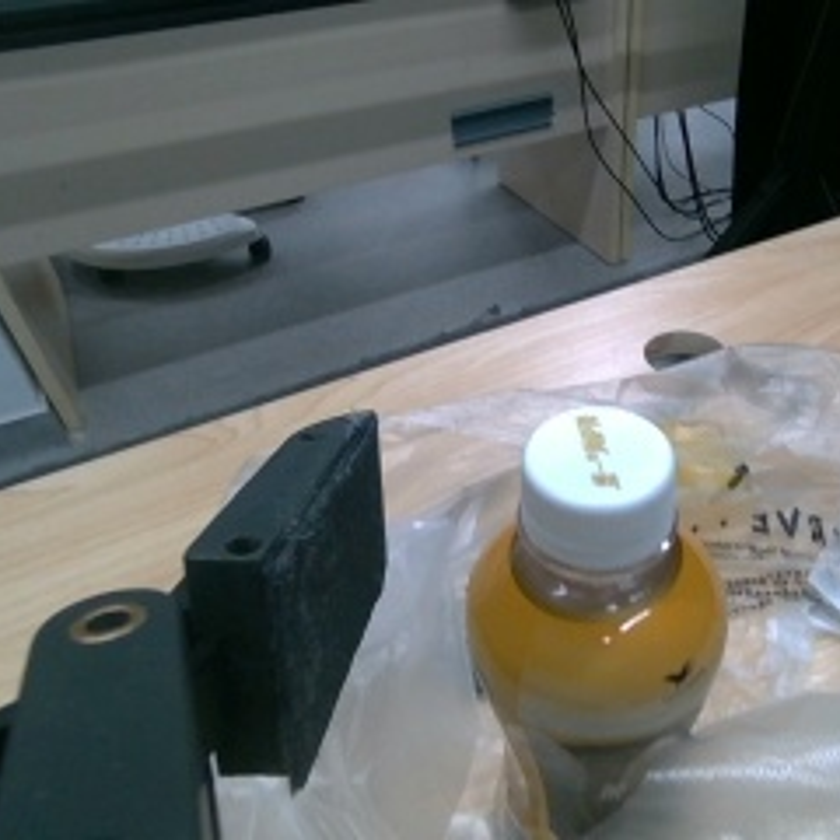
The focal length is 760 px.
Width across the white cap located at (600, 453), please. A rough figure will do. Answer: 0.03 metres
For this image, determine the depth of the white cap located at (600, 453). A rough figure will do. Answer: 0.14 metres
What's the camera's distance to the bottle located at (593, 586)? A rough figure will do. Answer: 0.15 metres
